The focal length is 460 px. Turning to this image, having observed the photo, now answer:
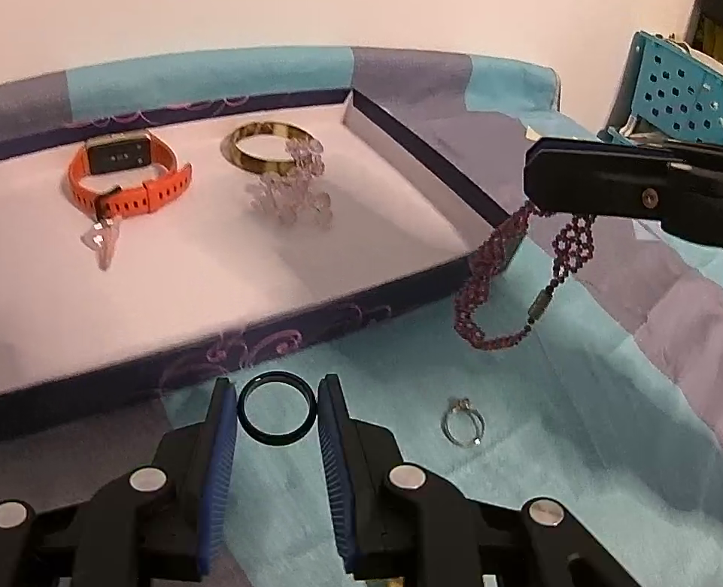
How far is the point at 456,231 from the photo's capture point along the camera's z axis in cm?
29.0

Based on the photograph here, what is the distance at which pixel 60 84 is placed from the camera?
257 mm

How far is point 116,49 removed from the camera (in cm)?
28.0

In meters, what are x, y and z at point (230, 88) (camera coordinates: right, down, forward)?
(-0.102, -0.168, 0.340)

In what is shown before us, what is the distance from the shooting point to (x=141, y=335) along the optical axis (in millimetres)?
182

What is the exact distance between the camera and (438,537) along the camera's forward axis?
0.219ft

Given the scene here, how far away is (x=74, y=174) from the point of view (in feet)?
0.735

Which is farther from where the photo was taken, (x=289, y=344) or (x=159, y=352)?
(x=289, y=344)

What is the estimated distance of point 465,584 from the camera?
5.7 centimetres

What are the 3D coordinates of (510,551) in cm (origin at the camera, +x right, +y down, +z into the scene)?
(2.8, 4.5, 7.0)

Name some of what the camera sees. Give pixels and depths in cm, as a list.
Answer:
- tray [195, 367]: 16.4 cm

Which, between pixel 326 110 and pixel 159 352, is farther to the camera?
pixel 326 110

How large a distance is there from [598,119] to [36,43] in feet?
3.031

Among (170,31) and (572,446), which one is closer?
(572,446)

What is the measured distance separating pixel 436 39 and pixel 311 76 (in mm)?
174

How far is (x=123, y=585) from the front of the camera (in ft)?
0.160

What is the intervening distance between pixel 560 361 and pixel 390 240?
0.119 meters

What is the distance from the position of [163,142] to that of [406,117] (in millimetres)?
215
